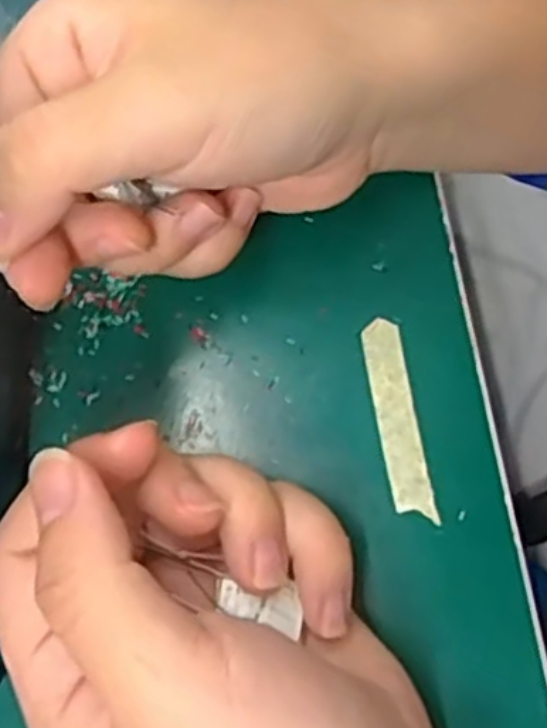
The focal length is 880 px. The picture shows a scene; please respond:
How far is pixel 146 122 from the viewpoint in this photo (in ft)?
0.637

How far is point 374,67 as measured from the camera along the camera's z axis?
21.7 cm

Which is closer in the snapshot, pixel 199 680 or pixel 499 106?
pixel 199 680

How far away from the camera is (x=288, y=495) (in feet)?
0.828

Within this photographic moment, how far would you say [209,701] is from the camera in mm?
192

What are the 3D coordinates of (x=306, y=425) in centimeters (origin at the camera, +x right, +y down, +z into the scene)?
(1.1, 1.9, 28.7)

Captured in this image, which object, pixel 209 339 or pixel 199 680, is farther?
pixel 209 339

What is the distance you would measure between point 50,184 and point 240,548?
10.3cm

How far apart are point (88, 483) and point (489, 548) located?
0.132 m

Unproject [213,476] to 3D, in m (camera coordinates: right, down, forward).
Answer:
(-0.016, 0.029, 0.243)

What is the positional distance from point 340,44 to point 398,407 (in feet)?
0.395

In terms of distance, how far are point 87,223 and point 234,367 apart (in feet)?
0.271

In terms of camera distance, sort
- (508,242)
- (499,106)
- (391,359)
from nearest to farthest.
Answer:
(499,106) < (391,359) < (508,242)

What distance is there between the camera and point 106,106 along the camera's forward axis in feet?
0.628

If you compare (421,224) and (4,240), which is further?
(421,224)

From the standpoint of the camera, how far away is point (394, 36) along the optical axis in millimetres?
224

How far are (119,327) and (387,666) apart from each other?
131 mm

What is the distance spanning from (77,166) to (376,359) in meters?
0.129

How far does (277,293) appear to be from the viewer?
0.958 ft

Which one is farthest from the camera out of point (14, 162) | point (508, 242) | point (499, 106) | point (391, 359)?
point (508, 242)

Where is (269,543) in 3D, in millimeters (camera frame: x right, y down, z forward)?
(-1, 45, 237)

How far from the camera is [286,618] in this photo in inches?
9.47

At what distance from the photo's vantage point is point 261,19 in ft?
0.676
